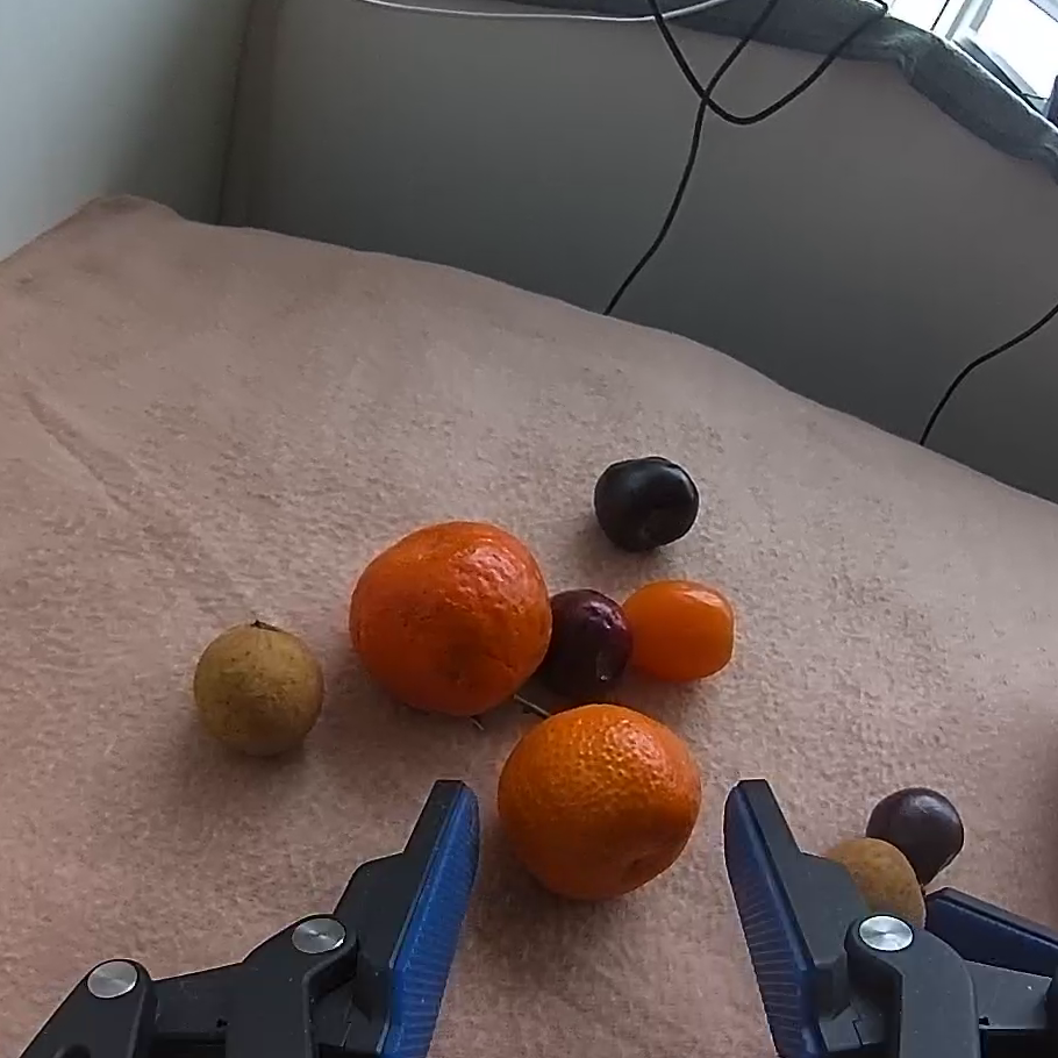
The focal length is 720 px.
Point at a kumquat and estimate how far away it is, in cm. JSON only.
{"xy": [678, 630], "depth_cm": 16.6}
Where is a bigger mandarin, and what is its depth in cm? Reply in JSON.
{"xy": [449, 616], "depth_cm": 13.0}
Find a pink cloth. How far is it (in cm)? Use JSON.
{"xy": [36, 889], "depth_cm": 9.0}
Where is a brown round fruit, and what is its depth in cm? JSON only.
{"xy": [259, 688], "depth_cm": 11.4}
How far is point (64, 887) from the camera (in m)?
0.094
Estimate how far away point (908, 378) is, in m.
0.437
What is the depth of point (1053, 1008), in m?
0.063
